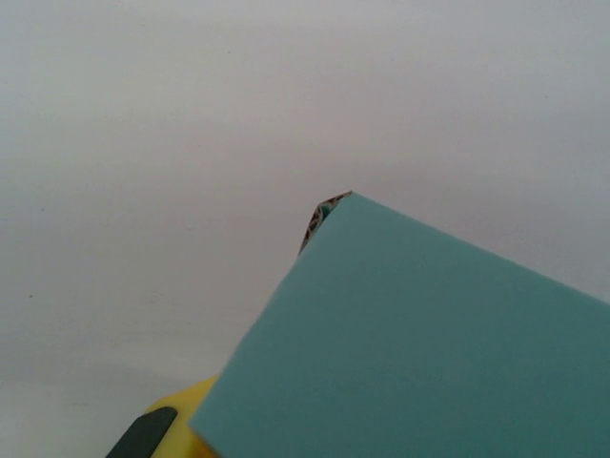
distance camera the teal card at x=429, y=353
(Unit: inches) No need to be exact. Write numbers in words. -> two inches
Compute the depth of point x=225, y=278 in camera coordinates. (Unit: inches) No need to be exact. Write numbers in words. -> eight inches
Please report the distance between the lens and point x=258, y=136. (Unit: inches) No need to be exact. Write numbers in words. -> nine inches
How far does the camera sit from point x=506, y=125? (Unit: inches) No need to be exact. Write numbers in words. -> nine inches
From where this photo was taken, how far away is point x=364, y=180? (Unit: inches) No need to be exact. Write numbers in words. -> eight inches
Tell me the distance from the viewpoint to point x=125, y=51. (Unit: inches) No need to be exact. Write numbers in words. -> nine inches
